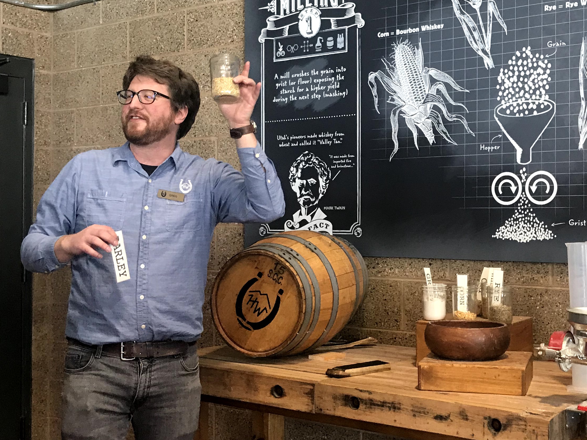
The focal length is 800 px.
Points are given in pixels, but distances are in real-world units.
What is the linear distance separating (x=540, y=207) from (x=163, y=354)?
1426mm

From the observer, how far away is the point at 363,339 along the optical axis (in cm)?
328

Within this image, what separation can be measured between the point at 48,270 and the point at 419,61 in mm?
1605

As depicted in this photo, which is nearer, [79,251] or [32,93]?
[79,251]

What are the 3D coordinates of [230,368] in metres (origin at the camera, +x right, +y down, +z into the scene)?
(-0.21, 0.51, 2.78)

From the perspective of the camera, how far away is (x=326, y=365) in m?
2.77

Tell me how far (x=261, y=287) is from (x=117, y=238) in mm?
558

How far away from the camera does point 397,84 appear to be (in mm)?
3270

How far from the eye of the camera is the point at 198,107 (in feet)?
9.67

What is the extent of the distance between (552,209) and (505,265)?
29 centimetres

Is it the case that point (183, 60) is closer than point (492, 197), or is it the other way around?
point (492, 197)

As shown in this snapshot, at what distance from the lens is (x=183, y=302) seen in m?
2.71

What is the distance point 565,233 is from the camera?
2.83 m

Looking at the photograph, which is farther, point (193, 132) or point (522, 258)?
point (193, 132)

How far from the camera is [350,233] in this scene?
135 inches

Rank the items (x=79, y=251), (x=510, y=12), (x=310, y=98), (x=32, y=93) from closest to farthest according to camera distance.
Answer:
(x=79, y=251) → (x=510, y=12) → (x=310, y=98) → (x=32, y=93)

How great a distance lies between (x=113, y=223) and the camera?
106 inches

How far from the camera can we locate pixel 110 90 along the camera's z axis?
4.46 meters

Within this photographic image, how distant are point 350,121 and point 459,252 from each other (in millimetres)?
758

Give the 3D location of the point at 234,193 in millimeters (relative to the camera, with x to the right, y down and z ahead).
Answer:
(-202, -92, 2805)

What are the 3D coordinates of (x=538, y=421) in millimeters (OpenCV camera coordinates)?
(627, 518, 2019)

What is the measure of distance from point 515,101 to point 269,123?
121 cm

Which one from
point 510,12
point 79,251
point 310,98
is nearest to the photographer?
point 79,251
